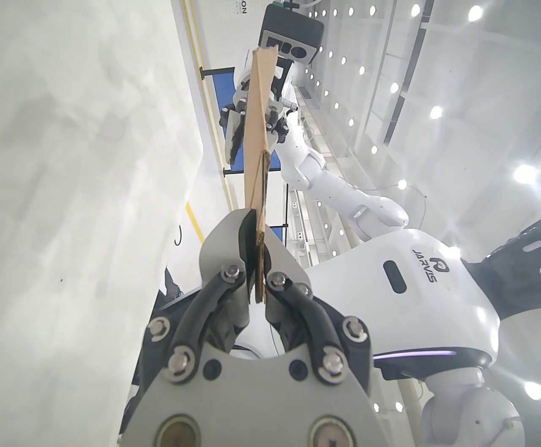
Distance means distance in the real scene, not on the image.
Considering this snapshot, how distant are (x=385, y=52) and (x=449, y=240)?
4.068 metres

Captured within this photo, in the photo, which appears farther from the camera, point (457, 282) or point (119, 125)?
point (457, 282)

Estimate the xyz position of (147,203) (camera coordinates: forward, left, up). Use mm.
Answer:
(340, 189, 40)

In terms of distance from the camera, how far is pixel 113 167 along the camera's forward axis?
0.260 m

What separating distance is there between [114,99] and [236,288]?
1.066ft

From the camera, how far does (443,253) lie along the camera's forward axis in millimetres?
376

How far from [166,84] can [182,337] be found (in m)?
0.517

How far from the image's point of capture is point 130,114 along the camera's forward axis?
0.969 ft

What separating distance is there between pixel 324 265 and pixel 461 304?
0.850 feet

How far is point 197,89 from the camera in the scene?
94.70 inches

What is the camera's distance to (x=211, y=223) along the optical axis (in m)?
2.787

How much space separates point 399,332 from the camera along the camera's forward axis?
340mm

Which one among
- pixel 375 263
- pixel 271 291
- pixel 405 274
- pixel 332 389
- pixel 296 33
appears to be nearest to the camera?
pixel 332 389

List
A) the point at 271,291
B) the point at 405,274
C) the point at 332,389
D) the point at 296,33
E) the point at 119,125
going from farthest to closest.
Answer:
the point at 405,274
the point at 119,125
the point at 296,33
the point at 271,291
the point at 332,389

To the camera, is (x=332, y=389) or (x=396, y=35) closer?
(x=332, y=389)

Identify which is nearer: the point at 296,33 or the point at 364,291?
the point at 296,33

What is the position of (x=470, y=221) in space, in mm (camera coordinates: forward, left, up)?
(3145, -3531, 94)

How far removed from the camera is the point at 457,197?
3.262 meters

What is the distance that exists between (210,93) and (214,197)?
4.738 feet

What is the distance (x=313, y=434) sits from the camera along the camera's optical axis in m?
0.045

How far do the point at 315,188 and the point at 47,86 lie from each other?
1.829ft

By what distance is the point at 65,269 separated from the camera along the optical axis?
0.611 feet

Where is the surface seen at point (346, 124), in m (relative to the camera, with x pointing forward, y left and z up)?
(5.719, -2.552, 2.963)
